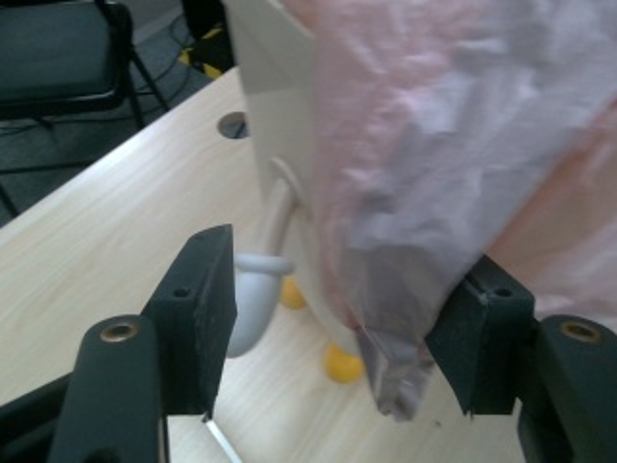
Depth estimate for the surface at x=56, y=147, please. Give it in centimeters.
135.7 cm
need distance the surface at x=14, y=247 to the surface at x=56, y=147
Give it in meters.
1.129 m
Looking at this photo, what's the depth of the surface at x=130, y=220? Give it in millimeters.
439 mm
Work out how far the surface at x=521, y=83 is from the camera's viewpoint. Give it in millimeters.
75 mm
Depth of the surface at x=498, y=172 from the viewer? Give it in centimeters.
7.5 cm
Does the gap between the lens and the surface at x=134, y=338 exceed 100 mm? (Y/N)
N
